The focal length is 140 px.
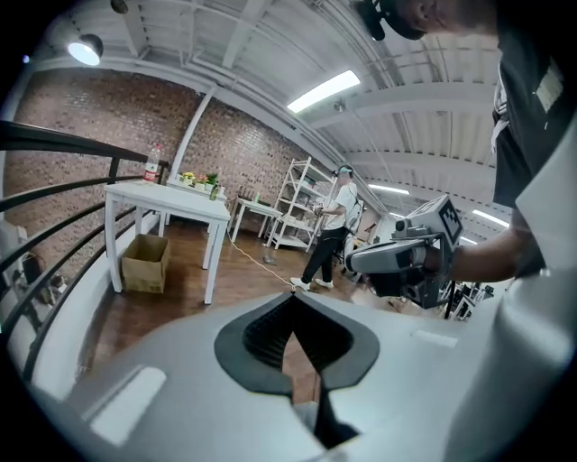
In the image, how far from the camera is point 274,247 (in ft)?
9.240

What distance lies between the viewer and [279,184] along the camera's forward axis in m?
2.913

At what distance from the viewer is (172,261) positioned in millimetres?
1123

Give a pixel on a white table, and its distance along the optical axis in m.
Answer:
[166, 198], 0.618 m

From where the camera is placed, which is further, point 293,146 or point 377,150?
point 293,146

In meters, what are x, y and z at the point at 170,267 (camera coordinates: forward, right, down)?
(1.034, -1.155, 0.375)

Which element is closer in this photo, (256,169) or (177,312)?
(177,312)

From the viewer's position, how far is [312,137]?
250.5 cm

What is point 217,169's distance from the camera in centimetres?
213.0

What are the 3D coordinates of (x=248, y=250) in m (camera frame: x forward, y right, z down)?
(2.206, -0.707, 0.363)

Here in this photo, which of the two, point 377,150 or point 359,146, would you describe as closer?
point 377,150

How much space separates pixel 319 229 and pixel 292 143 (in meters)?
2.229

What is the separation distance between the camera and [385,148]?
90.21 inches

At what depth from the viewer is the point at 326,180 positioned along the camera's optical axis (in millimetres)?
3048

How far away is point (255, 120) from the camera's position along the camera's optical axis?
2.135m

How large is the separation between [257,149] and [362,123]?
6.676 ft

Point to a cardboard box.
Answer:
[145, 263]

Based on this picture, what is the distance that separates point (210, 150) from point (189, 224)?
1.364m

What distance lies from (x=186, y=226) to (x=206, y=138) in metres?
1.544
